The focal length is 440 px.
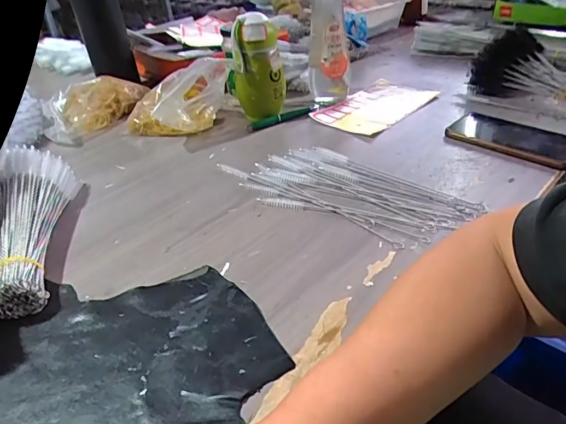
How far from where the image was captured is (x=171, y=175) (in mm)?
575

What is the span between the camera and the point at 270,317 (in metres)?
0.375

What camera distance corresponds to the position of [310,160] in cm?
56.9

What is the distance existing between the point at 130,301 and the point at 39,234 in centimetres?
13.8

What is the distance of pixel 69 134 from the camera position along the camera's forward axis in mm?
687

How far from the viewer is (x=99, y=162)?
62.0 centimetres

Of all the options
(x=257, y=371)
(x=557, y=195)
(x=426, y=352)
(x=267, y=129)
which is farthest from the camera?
(x=267, y=129)

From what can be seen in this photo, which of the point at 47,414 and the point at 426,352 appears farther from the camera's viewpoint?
the point at 47,414

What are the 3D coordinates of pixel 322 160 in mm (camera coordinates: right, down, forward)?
(52, -66, 566)

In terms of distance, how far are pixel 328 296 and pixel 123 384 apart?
0.181 m

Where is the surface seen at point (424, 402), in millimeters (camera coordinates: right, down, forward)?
(84, 114, 262)

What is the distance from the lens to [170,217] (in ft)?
1.658

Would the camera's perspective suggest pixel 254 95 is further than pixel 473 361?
Yes

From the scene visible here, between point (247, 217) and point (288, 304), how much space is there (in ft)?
0.453

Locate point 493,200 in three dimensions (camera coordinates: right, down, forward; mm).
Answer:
(230, -13, 477)

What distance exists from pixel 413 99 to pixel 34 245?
0.602 m

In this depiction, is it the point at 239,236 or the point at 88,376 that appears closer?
the point at 88,376

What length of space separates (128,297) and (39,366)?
8.7cm

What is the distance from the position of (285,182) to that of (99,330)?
26.2cm

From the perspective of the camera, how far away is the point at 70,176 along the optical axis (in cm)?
55.6

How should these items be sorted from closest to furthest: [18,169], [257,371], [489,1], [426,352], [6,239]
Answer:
1. [426,352]
2. [257,371]
3. [6,239]
4. [18,169]
5. [489,1]

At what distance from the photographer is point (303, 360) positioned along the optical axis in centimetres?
33.9

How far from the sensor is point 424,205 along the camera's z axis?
479 millimetres
